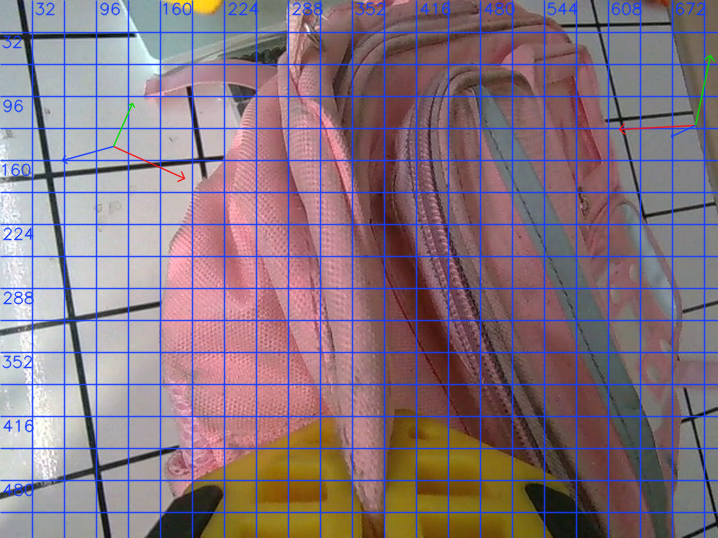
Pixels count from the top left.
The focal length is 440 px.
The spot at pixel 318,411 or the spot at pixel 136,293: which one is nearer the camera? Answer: The spot at pixel 318,411
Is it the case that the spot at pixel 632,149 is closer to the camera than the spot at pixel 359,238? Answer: No
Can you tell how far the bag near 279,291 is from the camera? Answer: About 79 mm
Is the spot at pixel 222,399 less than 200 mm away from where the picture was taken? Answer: Yes
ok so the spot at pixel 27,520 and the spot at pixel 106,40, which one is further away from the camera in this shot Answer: The spot at pixel 106,40
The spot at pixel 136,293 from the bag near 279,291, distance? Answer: About 265 mm
